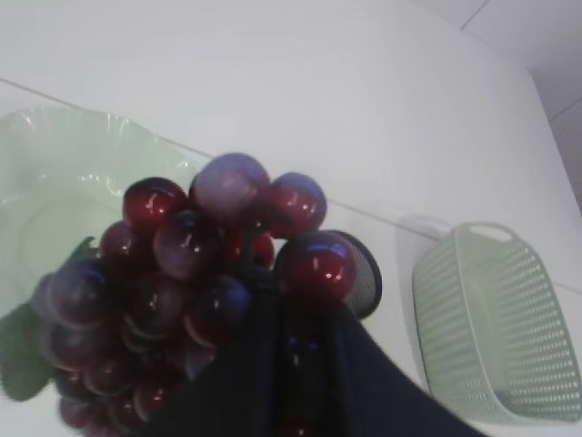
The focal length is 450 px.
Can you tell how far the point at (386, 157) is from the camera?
It's roughly 66.1 centimeters from the lens.
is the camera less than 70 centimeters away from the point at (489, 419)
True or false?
True.
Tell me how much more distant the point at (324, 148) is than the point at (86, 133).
That's about 19.8 centimeters.
